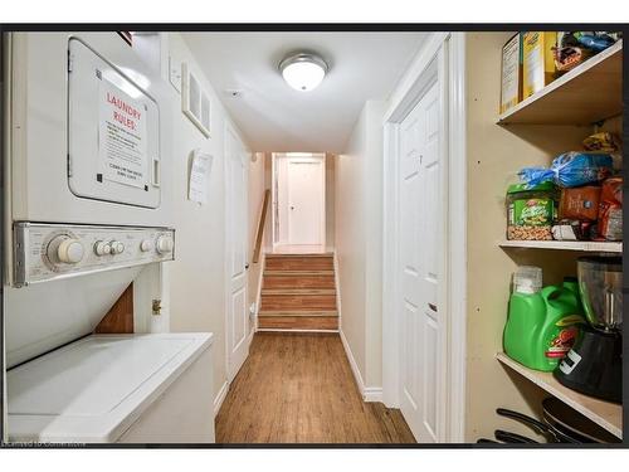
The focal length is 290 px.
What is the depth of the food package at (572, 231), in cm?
72.5
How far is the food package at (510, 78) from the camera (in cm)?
85.9
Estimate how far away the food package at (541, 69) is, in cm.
77.7
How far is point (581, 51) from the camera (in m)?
0.683
